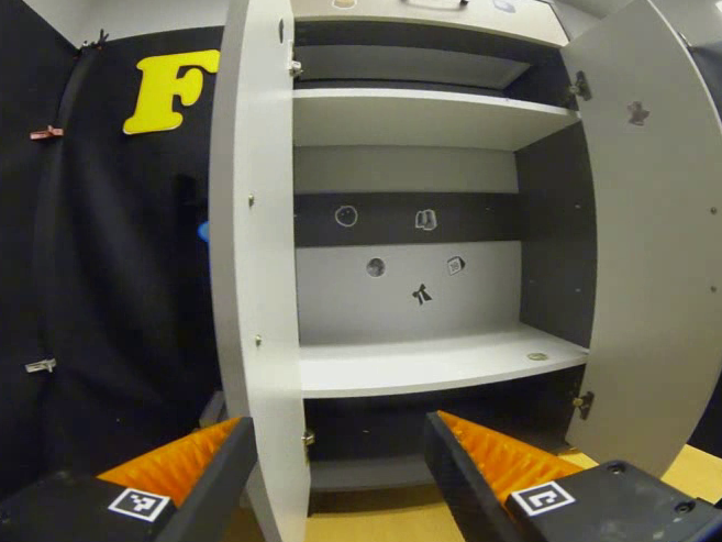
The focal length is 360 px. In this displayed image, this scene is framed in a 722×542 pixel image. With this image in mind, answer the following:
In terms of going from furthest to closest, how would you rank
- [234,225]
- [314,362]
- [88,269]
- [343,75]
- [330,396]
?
[88,269], [343,75], [314,362], [330,396], [234,225]

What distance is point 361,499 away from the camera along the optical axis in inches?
22.16

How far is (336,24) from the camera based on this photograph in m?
0.434

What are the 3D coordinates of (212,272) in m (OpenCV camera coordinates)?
(-0.077, 0.001, 0.171)

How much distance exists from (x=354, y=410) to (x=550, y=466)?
71.7 centimetres

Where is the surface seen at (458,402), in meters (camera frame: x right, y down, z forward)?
(0.235, 0.355, 0.760)

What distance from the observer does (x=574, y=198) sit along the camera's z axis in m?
0.539

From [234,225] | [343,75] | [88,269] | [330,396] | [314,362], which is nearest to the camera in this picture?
[234,225]

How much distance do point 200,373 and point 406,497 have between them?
0.655 m

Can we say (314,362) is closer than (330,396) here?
No

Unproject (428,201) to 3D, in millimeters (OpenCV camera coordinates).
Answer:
(143, -164, 719)

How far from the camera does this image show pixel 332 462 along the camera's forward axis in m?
0.535

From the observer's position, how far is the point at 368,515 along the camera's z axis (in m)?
0.513

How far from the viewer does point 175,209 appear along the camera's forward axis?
2.683 feet

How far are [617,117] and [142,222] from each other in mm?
1058

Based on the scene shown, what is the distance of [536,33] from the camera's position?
0.432 m

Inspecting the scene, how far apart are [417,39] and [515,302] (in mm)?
662

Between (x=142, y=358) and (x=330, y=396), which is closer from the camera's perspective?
(x=330, y=396)

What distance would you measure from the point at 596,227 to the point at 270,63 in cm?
53.5

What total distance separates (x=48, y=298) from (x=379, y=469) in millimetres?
940

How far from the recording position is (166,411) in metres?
0.847

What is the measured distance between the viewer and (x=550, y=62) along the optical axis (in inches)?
19.27

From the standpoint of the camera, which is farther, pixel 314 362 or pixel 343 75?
pixel 343 75
